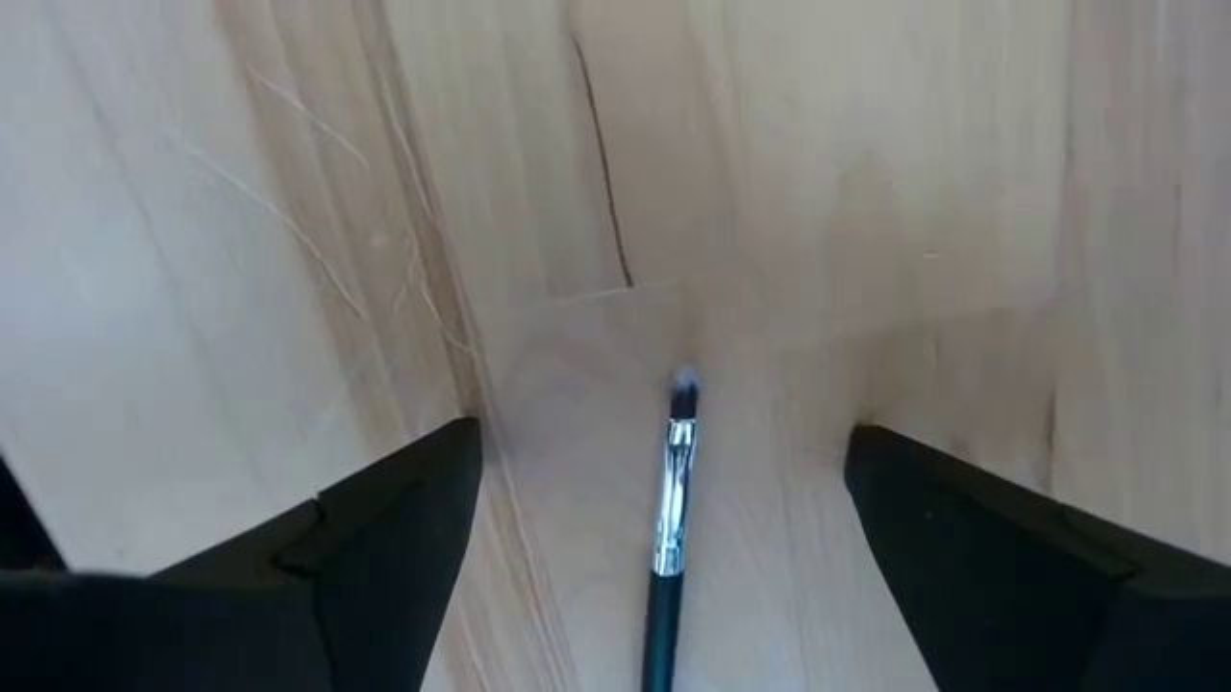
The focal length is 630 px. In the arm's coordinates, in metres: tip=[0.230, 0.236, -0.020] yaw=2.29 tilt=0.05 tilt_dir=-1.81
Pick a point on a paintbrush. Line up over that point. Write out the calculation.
Paintbrush: at (666, 548)
Spot straight below the gripper: (672, 447)
Offset right in the image ≈ -0.001 m
Offset up in the image ≈ -0.016 m
Image right, in the arm's axes = (cos(yaw), sin(yaw)) = (cos(2.29), sin(2.29)) = (-0.659, 0.752)
Image up, in the arm's axes = (-sin(yaw), cos(yaw)) = (-0.752, -0.659)
Move = offset right × image right + offset up × image up = -0.001 × (-0.659, 0.752) + (-0.016) × (-0.752, -0.659) = (0.013, 0.010) m
Goal = tip + move = (0.230, 0.236) + (0.013, 0.010) = (0.243, 0.246) m
Length of the move = √(0.013² + 0.010²) = 0.016 m
Lined up to begin with (within 0.02 m)? 0.016 < 0.02, so yes
